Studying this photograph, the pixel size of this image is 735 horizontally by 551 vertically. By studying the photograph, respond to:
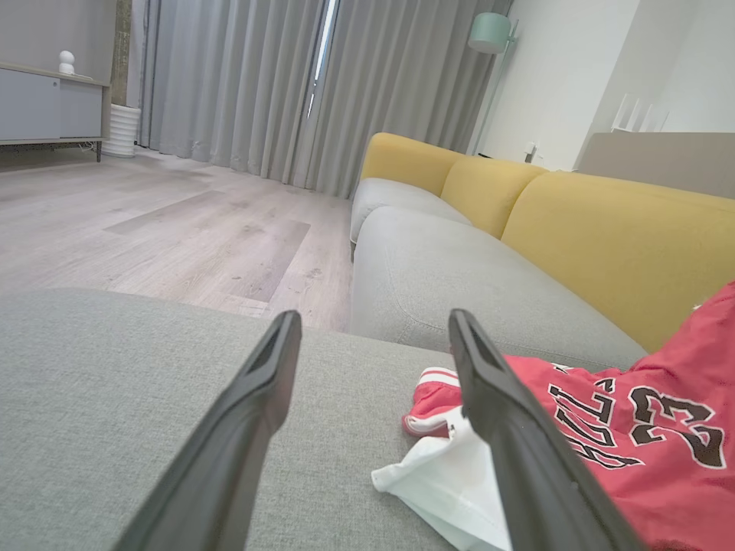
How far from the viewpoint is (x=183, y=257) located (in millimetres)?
1405

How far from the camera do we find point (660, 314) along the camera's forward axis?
77.4 centimetres

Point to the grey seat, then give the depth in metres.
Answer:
(434, 268), 0.811 metres

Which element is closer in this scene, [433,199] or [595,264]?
[595,264]

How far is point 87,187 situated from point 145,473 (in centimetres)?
222.7

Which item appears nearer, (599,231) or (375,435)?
(375,435)

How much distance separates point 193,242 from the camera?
156.7 centimetres

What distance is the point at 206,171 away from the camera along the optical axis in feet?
10.244

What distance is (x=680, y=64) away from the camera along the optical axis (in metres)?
1.629

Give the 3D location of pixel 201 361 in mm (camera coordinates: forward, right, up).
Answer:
(306, -136, -71)

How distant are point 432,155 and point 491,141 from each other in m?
0.608

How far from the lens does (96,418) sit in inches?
8.99

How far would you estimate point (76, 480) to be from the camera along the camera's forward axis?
7.38 inches

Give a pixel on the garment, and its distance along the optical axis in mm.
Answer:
[648, 458], 282 mm

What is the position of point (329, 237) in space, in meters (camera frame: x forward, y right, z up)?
(2.173, -0.217, 0.216)

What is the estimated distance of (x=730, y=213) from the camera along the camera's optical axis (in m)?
0.723

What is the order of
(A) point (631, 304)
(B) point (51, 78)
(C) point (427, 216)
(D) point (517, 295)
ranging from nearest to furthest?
1. (D) point (517, 295)
2. (A) point (631, 304)
3. (C) point (427, 216)
4. (B) point (51, 78)

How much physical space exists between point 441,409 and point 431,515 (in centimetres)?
8.6

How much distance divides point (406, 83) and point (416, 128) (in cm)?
37.9
